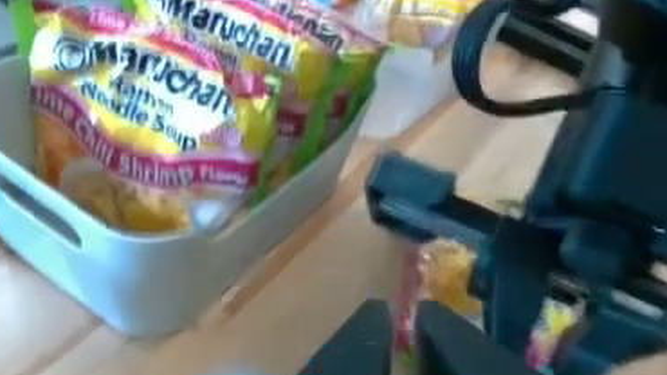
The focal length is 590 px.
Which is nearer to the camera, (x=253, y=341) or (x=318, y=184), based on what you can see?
(x=253, y=341)

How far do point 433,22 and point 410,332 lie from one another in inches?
11.12

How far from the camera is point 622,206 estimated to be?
0.19 m

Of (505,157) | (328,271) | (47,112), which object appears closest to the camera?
(47,112)

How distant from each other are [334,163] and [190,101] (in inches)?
4.18

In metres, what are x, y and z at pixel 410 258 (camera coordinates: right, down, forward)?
(0.047, 0.043, 0.351)

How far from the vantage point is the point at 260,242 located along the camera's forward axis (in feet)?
1.03

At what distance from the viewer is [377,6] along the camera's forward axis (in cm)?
48.8

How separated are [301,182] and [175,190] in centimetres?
6.7

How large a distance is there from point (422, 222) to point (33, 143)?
21.4cm

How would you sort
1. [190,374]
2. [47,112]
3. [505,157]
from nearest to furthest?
1. [190,374]
2. [47,112]
3. [505,157]

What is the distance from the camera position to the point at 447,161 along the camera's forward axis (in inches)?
17.40

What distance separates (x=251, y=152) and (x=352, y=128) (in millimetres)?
87

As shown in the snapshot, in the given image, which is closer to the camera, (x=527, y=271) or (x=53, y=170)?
(x=527, y=271)

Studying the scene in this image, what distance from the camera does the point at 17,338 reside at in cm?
27.0

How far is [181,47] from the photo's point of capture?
0.28 metres

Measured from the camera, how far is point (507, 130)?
490 millimetres

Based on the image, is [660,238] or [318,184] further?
[318,184]

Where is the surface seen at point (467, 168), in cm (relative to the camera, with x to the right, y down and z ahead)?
(10.1, -1.4, 43.8)

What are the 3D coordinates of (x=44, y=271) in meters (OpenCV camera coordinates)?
(-0.145, 0.042, 0.295)

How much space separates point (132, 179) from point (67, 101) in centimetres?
4.9

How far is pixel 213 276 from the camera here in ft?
0.93

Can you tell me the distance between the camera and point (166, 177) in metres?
0.29
